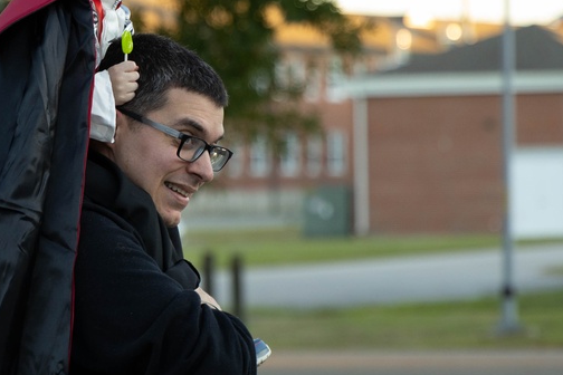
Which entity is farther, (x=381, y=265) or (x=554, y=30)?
(x=554, y=30)

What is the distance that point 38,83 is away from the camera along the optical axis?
253 cm

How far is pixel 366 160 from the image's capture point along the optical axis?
4987 centimetres

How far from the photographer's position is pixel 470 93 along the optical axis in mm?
49084

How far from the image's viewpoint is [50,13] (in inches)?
102

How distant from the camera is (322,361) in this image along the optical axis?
1598 cm

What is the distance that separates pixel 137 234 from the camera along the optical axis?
271 centimetres

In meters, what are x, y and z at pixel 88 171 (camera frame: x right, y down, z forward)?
(-0.33, -0.03, 2.71)

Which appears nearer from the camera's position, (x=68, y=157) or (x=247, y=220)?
(x=68, y=157)

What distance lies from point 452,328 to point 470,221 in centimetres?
3039

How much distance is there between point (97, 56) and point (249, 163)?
71238mm

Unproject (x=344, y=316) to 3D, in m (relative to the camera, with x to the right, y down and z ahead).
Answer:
(0.84, 1.72, 21.17)

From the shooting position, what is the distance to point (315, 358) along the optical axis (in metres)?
16.2

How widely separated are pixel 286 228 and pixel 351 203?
8160 millimetres

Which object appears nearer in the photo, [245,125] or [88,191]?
[88,191]

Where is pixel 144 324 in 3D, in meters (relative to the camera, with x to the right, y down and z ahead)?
(-0.23, 0.23, 2.59)

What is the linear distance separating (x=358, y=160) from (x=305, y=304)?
27.6 metres

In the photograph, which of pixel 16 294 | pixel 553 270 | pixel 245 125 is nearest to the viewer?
pixel 16 294

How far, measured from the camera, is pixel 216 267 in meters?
29.6

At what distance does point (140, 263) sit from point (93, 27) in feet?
1.32

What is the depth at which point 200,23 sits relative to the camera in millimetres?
11021

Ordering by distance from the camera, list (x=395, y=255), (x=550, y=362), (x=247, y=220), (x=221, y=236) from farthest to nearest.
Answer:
(x=247, y=220) > (x=221, y=236) > (x=395, y=255) > (x=550, y=362)

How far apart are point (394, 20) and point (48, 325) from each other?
73.4 meters
